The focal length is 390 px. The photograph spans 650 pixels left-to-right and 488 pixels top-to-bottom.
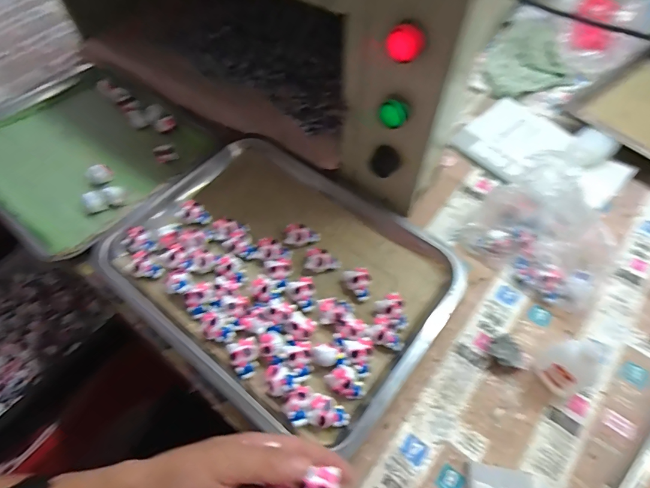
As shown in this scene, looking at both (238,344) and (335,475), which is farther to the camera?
(238,344)

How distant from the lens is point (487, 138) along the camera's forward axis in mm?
536

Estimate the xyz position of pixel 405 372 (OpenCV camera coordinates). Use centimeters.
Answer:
(7.4, 11.7, 35.5)

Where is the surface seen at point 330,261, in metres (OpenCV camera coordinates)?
(0.006, 0.019, 0.422)

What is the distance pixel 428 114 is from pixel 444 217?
0.16m

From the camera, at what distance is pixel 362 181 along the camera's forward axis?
1.565ft

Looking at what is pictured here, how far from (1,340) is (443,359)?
654 mm

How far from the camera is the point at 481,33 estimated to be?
0.68 metres

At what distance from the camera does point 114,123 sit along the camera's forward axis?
0.58 metres

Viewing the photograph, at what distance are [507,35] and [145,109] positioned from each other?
581 millimetres

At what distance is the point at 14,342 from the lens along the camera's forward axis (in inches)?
23.79

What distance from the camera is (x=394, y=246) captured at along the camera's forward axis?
446 millimetres

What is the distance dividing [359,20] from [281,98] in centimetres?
26.8

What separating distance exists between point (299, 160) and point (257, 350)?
10.65 inches

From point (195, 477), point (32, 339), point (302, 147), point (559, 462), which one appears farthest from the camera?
point (32, 339)

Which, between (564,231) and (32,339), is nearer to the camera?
(564,231)

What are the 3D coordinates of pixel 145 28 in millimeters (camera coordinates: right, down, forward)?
(-357, -429, 776)

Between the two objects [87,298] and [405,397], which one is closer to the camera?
[405,397]

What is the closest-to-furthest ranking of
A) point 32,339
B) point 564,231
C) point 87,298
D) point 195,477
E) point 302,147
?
point 195,477 < point 564,231 < point 302,147 < point 32,339 < point 87,298

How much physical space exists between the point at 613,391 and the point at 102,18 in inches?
38.66

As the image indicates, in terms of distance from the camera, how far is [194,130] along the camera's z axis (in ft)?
1.75

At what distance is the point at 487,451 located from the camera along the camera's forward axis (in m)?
0.34

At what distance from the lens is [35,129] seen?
60.1 cm
